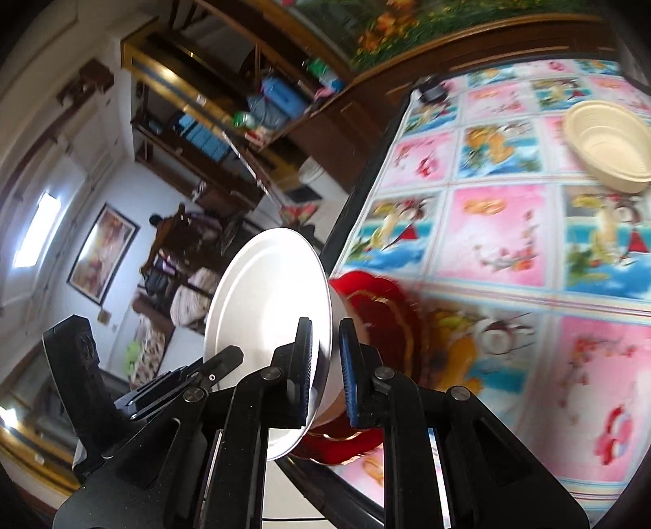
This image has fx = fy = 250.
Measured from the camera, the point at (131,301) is 3.464 m away.
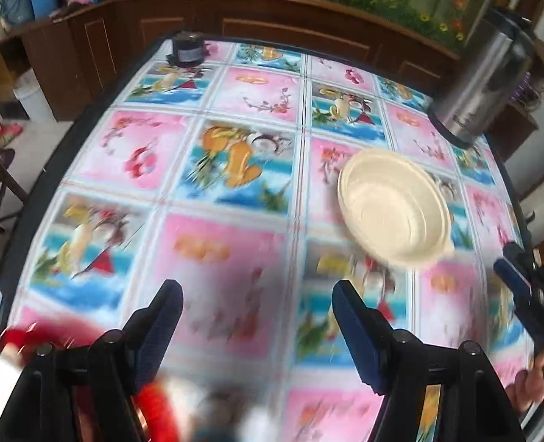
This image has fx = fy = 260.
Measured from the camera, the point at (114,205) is 0.249 m away.
